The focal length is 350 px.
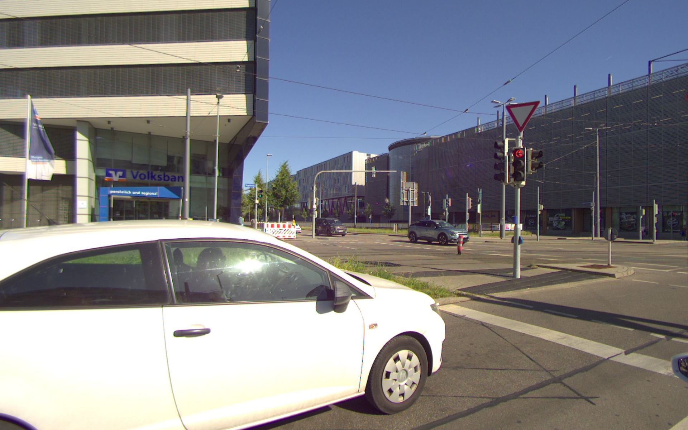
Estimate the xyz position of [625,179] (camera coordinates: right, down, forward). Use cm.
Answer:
(4337, -570, 5483)

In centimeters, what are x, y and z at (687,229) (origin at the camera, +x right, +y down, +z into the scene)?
(4704, 156, 4866)

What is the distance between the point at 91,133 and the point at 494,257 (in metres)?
31.6

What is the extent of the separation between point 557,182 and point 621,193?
1013 cm

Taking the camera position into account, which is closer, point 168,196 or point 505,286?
point 505,286

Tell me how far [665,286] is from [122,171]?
3426 centimetres

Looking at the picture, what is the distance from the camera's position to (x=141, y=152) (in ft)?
100

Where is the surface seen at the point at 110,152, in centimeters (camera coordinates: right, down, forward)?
(-1967, -523, 2937)

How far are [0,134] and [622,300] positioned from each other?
38599mm

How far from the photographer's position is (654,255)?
1525cm

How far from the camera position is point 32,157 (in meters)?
17.8

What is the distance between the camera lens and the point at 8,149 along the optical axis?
89.1 ft

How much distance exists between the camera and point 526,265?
10.8 m

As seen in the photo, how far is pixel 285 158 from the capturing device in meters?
37.1

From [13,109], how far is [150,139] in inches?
354

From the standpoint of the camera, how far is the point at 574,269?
1012 cm

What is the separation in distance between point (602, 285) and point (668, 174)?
58888mm

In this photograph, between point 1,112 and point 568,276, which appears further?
point 1,112

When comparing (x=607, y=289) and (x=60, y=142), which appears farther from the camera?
(x=60, y=142)

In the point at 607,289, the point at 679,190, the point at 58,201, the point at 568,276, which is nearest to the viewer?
the point at 607,289

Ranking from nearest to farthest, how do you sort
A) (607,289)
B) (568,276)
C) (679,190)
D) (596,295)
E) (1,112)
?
(596,295)
(607,289)
(568,276)
(1,112)
(679,190)

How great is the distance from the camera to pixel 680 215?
49861mm

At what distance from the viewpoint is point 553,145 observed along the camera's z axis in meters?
66.5
